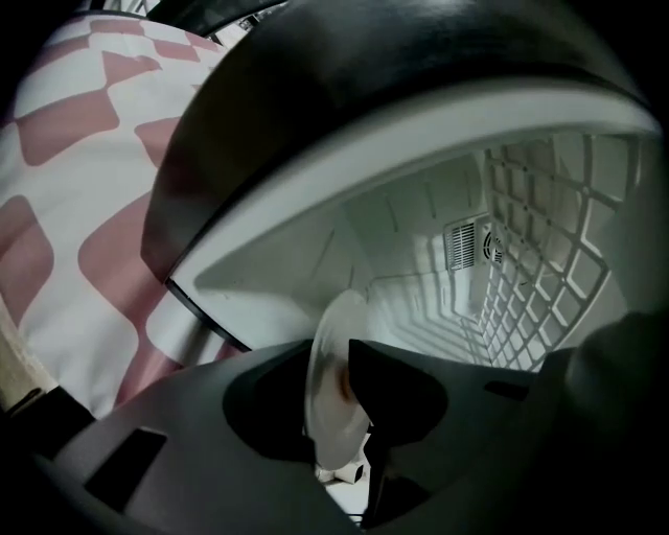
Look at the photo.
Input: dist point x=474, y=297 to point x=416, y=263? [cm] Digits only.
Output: 17.1
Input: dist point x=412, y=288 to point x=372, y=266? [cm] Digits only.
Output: 9.6
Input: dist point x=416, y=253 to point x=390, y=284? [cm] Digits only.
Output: 8.0
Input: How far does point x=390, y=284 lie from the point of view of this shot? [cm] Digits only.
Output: 29.3
